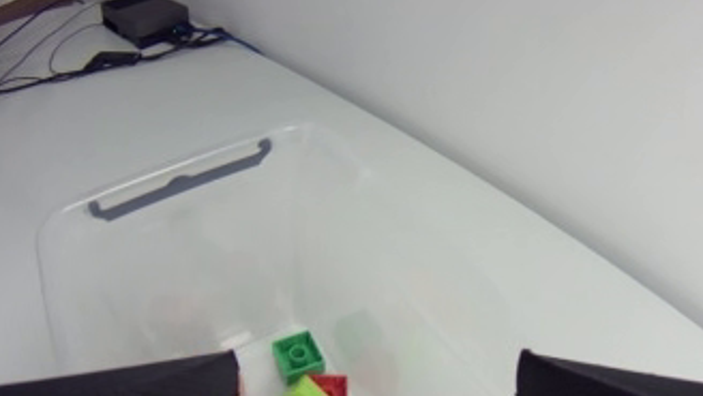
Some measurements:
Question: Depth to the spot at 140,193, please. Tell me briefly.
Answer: I'd estimate 27.4 cm.

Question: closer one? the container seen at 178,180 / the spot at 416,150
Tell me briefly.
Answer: That would be the container seen at 178,180.

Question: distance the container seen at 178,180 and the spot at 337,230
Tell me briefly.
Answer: They're about 10.4 cm apart.

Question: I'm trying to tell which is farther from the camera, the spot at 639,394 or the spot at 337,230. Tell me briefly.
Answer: The spot at 337,230 is the farther one.

